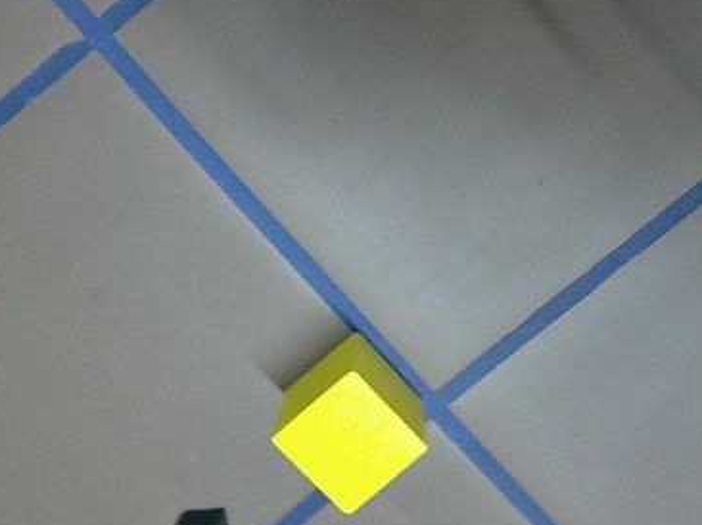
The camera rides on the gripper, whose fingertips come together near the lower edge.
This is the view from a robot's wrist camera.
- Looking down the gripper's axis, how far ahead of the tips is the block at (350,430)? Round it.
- approx. 22 centimeters
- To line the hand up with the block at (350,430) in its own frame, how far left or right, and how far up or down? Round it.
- 5 centimeters left, 7 centimeters down
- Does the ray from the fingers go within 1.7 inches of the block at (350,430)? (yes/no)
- no
